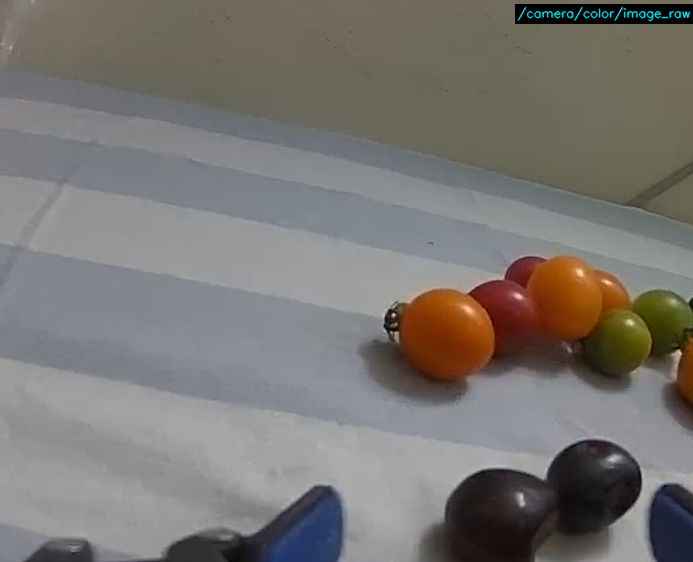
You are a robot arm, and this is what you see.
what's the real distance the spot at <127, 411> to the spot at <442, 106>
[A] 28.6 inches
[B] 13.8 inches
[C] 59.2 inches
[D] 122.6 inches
[B] 13.8 inches

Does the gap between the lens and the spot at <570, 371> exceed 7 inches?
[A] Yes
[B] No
[A] Yes

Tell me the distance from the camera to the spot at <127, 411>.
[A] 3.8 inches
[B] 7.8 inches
[B] 7.8 inches

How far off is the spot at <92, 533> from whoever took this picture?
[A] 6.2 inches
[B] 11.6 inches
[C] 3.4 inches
[A] 6.2 inches

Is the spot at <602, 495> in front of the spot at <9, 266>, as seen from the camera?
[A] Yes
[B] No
[A] Yes

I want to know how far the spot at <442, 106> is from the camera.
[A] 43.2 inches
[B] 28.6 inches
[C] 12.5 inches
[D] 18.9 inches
[D] 18.9 inches

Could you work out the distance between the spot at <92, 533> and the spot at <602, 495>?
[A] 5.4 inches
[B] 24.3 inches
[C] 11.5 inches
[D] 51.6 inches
[A] 5.4 inches

